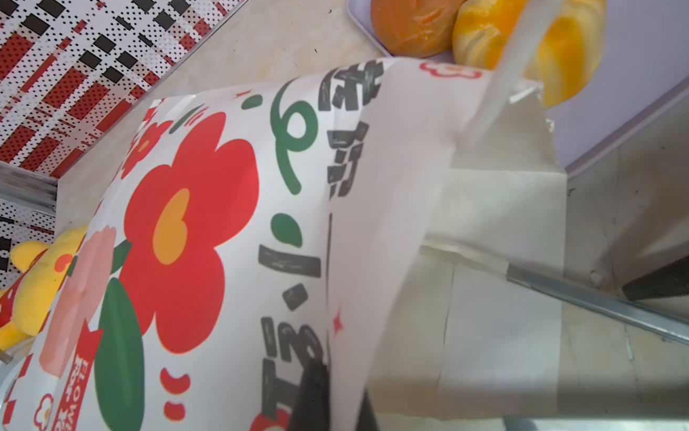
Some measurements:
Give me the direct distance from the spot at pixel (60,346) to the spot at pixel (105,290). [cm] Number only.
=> 4.5
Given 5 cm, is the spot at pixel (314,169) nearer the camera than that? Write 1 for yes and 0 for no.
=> 0
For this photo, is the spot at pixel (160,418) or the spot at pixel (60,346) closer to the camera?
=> spot at pixel (160,418)
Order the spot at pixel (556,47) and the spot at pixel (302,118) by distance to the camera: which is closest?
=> spot at pixel (302,118)
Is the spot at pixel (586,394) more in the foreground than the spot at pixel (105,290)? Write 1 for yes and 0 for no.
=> 0
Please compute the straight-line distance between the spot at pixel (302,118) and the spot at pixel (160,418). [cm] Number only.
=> 10.8
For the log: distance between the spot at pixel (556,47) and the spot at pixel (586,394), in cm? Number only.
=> 17.2
